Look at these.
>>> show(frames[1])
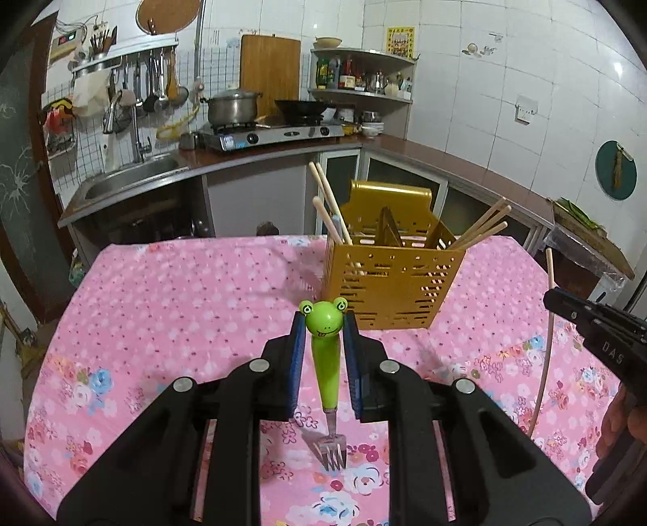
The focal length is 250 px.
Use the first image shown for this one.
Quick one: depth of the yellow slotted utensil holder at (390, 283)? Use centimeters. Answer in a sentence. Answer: Relative to the camera, the yellow slotted utensil holder at (390, 283) sits at a depth of 26.8 cm.
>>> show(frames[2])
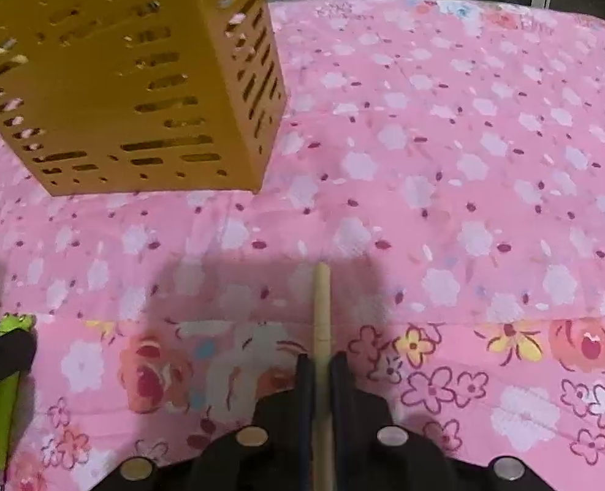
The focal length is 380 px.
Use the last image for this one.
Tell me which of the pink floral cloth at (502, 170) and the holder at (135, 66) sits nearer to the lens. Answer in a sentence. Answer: Checking the pink floral cloth at (502, 170) against the holder at (135, 66), the one with less depth is the holder.
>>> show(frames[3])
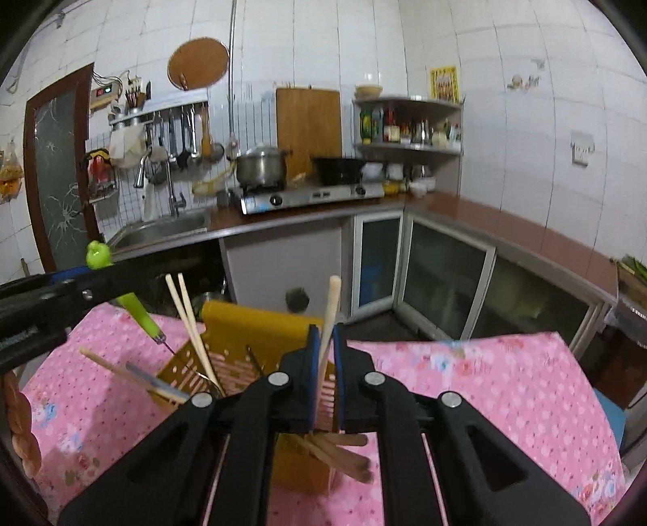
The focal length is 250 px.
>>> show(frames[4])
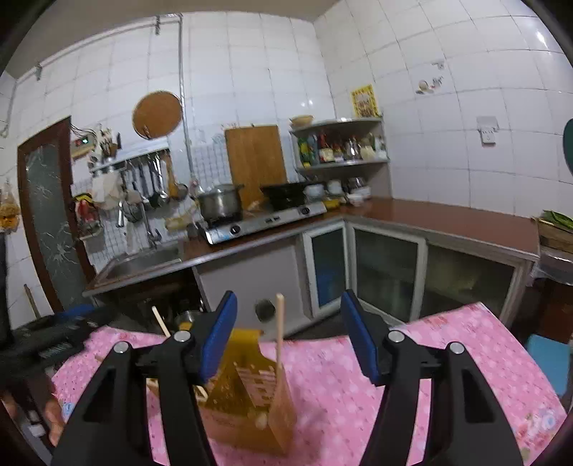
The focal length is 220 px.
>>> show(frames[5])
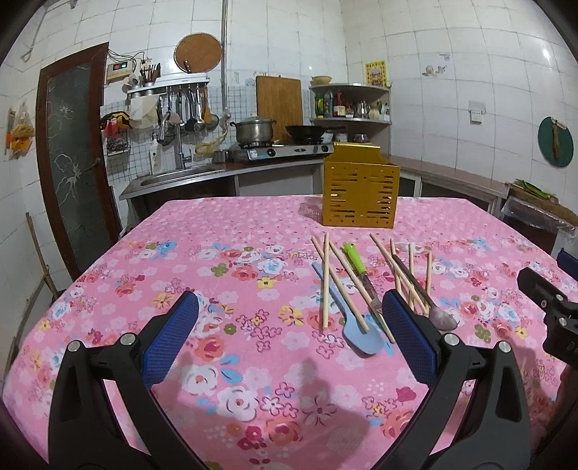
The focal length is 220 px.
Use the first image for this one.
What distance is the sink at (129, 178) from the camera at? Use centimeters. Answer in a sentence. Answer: The camera is separated from the sink at (129, 178) by 76.3 cm.
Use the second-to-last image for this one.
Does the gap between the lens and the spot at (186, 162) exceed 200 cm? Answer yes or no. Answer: No.
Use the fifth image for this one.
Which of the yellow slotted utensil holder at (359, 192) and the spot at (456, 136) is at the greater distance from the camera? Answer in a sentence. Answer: Between the spot at (456, 136) and the yellow slotted utensil holder at (359, 192), the one that lies farther from the camera is the spot at (456, 136).
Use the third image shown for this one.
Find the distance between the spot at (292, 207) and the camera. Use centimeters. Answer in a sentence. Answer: The spot at (292, 207) is at a depth of 105.5 cm.
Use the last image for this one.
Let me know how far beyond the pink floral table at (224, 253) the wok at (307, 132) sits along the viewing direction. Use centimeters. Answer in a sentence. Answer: The depth of the wok at (307, 132) minus the depth of the pink floral table at (224, 253) comes out to 114.1 cm.
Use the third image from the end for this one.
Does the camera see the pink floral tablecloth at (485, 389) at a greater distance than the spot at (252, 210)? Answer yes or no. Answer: No.
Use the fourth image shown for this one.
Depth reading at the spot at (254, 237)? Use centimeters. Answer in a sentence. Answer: Judging by eye, the spot at (254, 237) is 109.2 cm from the camera.
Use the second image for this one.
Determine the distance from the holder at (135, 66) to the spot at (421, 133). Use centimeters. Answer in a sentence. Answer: As the crow flies, the holder at (135, 66) to the spot at (421, 133) is 13.6 cm.
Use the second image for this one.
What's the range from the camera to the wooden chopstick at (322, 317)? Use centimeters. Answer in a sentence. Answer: The z-distance from the camera to the wooden chopstick at (322, 317) is 13.1 cm.
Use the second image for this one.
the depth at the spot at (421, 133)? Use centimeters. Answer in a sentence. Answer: From where the picture was taken, the spot at (421, 133) is about 17.9 cm away.
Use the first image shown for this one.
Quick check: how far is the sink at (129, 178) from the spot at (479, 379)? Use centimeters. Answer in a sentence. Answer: Taking depth into account, the sink at (129, 178) and the spot at (479, 379) are 122.1 cm apart.
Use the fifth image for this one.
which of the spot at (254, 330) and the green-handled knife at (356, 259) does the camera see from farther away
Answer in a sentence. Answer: From the camera's viewpoint, the farther of the spot at (254, 330) and the green-handled knife at (356, 259) is the green-handled knife at (356, 259).
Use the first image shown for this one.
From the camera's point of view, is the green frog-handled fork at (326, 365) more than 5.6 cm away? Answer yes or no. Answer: Yes.
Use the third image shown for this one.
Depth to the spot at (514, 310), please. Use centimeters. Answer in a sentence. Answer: The spot at (514, 310) lies at roughly 79.1 cm from the camera.
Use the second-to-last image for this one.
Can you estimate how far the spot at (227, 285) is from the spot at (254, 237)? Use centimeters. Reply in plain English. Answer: Straight-line distance, the spot at (254, 237) to the spot at (227, 285): 28.9 cm.
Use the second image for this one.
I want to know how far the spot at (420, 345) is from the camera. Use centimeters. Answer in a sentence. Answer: The camera is separated from the spot at (420, 345) by 12.6 cm.
